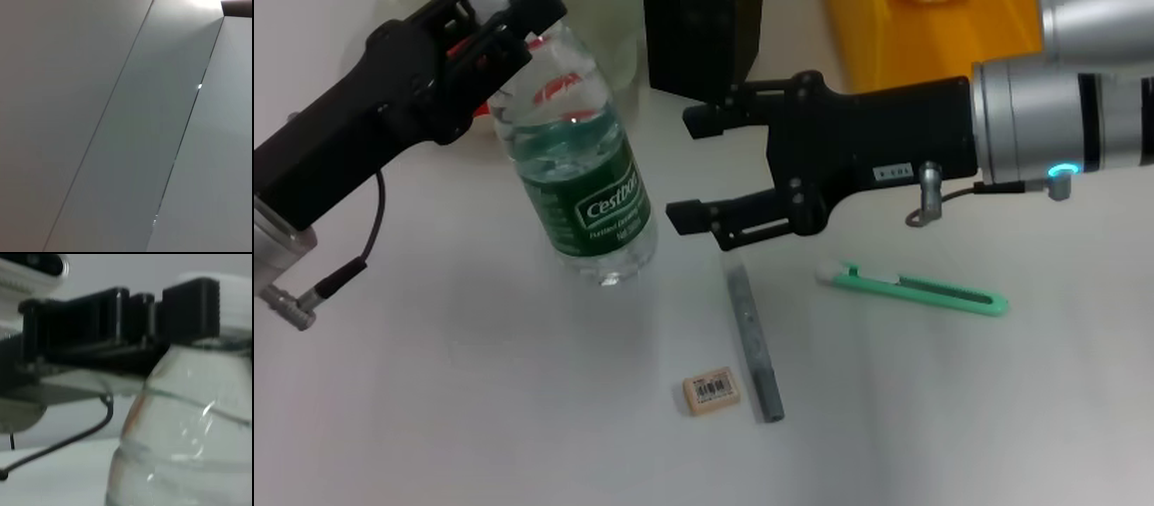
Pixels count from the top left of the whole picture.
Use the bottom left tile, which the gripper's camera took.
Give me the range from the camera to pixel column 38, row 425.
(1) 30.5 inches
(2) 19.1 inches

1

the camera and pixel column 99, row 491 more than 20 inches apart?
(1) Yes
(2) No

1

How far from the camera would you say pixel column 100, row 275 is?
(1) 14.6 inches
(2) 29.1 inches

2

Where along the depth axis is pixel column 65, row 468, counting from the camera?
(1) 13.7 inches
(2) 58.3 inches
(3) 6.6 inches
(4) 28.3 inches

4

